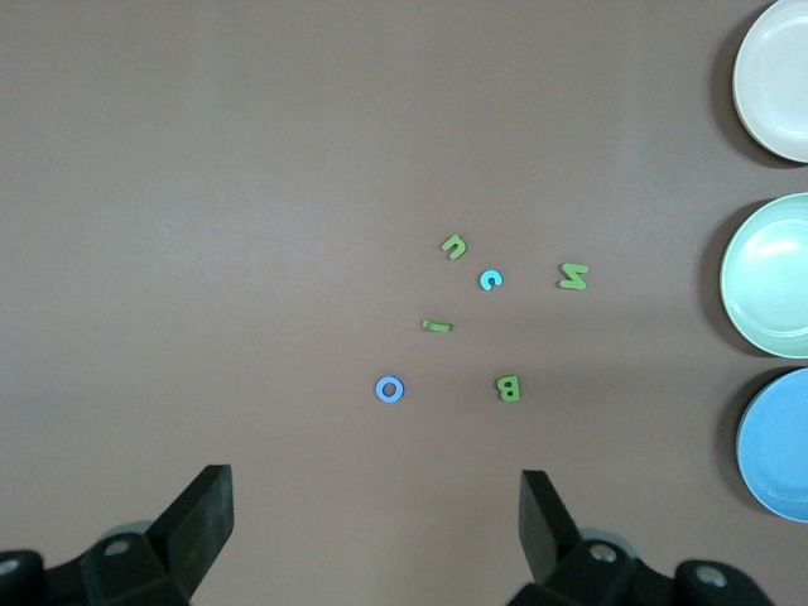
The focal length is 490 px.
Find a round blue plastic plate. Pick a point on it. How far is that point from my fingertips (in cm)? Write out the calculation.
Where the fingertips would meet: at (377, 493), depth ≈ 16.4 cm
Round blue plastic plate: at (773, 432), depth ≈ 61.0 cm
Ahead = object depth − fingertip depth = 61.0 − 16.4 = 44.6 cm
Right of the fingertips ≈ 47.0 cm
Down from the fingertips ≈ 9.4 cm
Straight-line distance = √(ahead² + right² + down²) = √(44.6² + 47.0² + 9.4²) = 65.5 cm
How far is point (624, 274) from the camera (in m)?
0.61
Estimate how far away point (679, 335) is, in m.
0.61
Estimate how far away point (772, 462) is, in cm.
61.3
